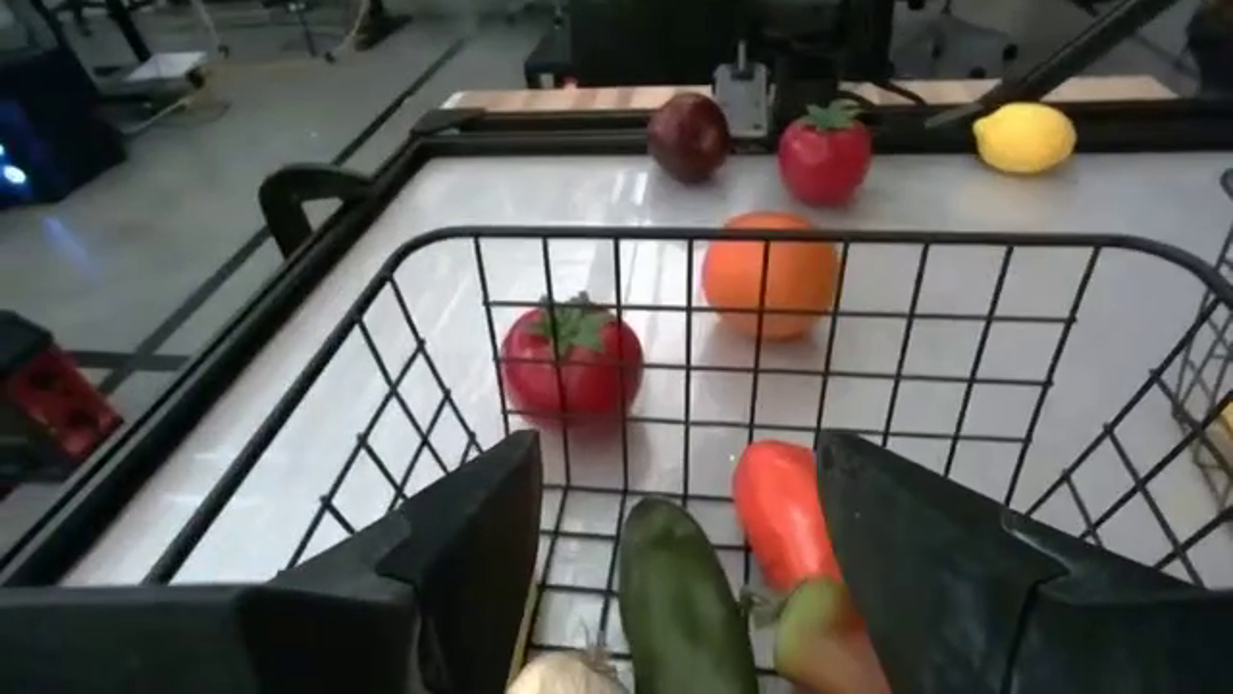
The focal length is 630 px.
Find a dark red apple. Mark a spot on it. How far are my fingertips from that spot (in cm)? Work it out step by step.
Where the fingertips would meet: at (680, 462), depth ≈ 11.0 cm
Dark red apple: at (686, 128), depth ≈ 49.5 cm
Ahead = object depth − fingertip depth = 49.5 − 11.0 = 38.5 cm
Right of the fingertips ≈ 4.1 cm
Down from the fingertips ≈ -19.8 cm
Straight-line distance = √(ahead² + right² + down²) = √(38.5² + 4.1² + (-19.8)²) = 43.5 cm
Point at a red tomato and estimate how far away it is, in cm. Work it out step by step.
Pixel: (823, 143)
Opposite edges: (825, 108), (825, 203)
Size in pixels = 203 − 108 = 95 px
Actual size ≈ 6.8 cm
Depth = focal length × actual size ÷ size in pixels = 630 × 6.8 ÷ 95 = 45.1 cm
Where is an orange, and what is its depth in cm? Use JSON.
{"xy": [802, 278], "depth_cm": 33.7}
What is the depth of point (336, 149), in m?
2.752
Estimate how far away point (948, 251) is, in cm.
42.6
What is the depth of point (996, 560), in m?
0.063
